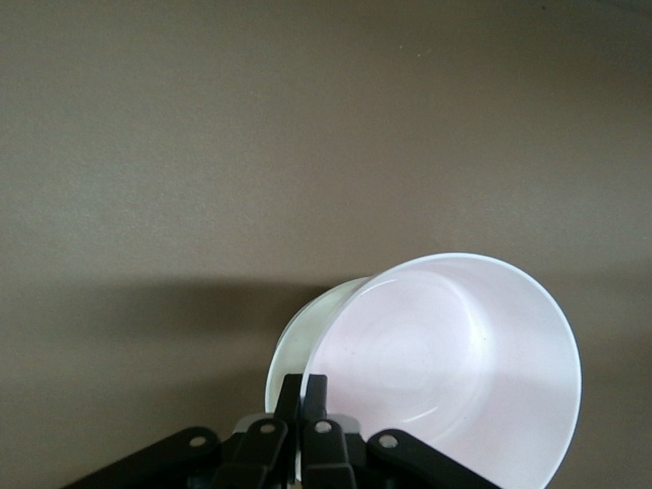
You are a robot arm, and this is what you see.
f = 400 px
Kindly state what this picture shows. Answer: The picture shows a black gripper beside two pale, round, open containers on a plain brownish surface.
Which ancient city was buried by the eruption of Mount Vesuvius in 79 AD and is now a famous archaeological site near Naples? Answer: The city was Pompeii.
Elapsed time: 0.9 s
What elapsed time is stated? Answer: 0.9 s
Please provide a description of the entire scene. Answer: Two pale, round, open containers appear close together against a plain brownish surface, with the nearer one showing its smooth, slightly pinkish white interior. A black mechanical gripper extends from the bottom edge, with its jaws close together at the rims of the containers. Soft shadows fall across the surface to the left.
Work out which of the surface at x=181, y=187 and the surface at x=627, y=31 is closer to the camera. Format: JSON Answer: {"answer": "surface at x=181, y=187"}
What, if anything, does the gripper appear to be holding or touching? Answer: The gripper's jaws appear to be at the rim of a pale, round container.
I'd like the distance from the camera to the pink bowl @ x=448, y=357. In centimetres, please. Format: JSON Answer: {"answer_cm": 18.6}
